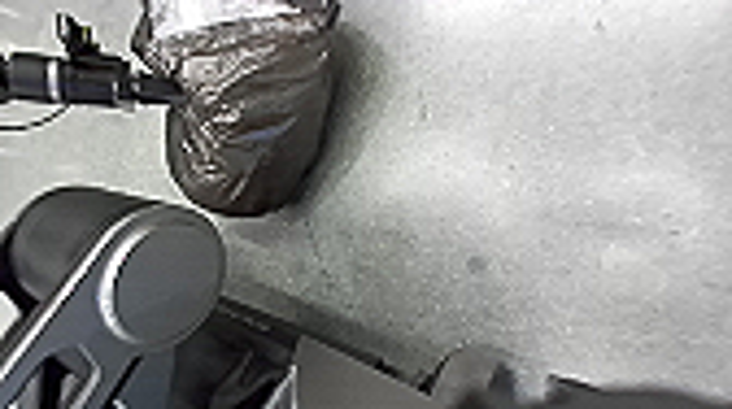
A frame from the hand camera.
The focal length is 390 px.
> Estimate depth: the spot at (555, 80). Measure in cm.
approx. 46.2 cm
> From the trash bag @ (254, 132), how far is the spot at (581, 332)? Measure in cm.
approx. 46.0 cm
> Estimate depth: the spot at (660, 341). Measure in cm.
approx. 40.9 cm
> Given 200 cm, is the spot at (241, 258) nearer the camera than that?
yes
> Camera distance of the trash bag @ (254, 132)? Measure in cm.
approx. 51.0 cm
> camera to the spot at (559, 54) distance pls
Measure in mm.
approx. 459 mm
